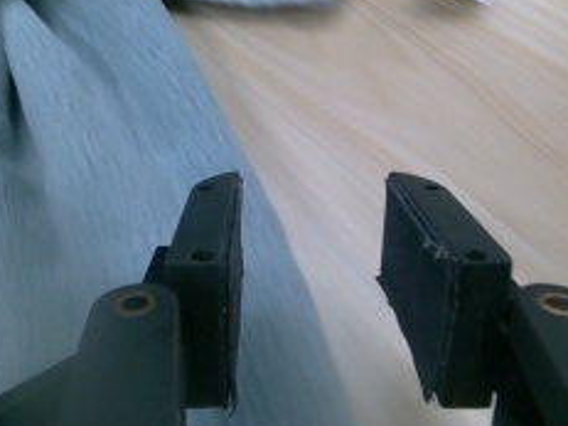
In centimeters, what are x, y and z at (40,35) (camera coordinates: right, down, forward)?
(-10.3, -7.5, 21.9)

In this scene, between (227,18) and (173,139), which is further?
(227,18)

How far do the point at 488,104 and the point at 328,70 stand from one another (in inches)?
2.46

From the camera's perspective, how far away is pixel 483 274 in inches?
2.87

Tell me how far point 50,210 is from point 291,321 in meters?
0.095

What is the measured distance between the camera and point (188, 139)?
17.9 centimetres

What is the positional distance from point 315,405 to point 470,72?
0.135 metres

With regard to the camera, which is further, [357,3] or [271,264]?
[357,3]

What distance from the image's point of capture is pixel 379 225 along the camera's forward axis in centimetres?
17.2

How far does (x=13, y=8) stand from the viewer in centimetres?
22.8

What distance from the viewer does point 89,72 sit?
0.207 m

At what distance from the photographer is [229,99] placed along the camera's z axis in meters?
0.217

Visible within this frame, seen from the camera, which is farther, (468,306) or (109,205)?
(109,205)

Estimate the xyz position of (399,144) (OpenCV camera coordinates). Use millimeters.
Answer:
(40, -24, 186)

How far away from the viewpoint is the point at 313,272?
0.170 m

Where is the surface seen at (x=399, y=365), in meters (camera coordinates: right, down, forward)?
(0.032, 0.042, 0.150)

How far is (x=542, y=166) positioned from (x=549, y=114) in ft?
0.070

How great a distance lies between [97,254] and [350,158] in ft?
0.296

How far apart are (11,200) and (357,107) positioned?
128mm

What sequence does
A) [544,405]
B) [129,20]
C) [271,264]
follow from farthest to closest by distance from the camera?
[129,20]
[271,264]
[544,405]

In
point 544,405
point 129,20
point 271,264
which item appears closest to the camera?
point 544,405

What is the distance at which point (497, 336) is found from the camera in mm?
74

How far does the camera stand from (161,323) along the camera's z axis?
65 millimetres
